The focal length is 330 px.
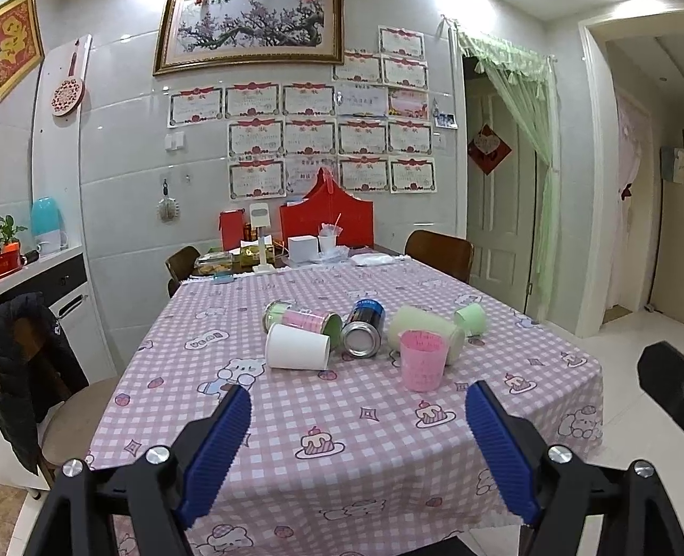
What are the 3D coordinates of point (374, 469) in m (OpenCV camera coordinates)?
(0.031, 0.195, 0.293)

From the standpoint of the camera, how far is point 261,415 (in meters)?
0.380

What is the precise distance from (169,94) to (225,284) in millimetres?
1090

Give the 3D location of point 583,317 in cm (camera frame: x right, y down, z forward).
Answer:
(177.4, 26.3, 192.4)

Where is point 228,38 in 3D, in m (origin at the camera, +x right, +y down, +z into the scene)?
(-0.579, -1.211, 1.252)

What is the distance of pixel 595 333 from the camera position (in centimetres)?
199.1

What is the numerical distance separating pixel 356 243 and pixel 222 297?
775mm

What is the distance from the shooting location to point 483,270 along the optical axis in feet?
8.668

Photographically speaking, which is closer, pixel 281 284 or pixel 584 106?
pixel 281 284

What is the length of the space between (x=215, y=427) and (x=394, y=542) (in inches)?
17.31

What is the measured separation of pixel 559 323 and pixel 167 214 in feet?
8.979

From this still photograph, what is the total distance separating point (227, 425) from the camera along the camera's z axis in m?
0.093

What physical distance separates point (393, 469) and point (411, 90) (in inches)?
71.50

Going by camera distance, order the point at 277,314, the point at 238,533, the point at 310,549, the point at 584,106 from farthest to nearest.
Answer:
the point at 584,106 → the point at 277,314 → the point at 310,549 → the point at 238,533

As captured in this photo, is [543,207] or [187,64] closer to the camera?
[187,64]

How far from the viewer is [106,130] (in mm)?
1214

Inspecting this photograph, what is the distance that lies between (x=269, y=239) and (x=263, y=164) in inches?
18.19

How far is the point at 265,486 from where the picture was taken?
0.888 feet

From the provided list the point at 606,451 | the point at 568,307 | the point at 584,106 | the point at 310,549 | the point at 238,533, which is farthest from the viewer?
the point at 568,307

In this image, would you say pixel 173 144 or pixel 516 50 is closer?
pixel 173 144

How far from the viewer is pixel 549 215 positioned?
2.056 m

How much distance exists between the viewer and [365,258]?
46.11 inches

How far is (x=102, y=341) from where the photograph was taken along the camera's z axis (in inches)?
54.77
